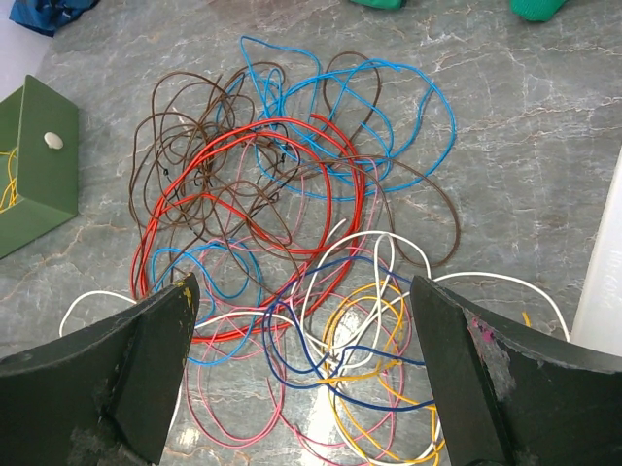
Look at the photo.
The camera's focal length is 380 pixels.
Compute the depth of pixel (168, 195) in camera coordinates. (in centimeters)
38.9 cm
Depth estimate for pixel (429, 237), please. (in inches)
10.6 in
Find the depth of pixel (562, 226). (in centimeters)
23.8 cm
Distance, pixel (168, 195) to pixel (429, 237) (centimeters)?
26.2 cm
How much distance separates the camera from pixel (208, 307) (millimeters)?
328 mm
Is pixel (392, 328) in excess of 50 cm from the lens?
no
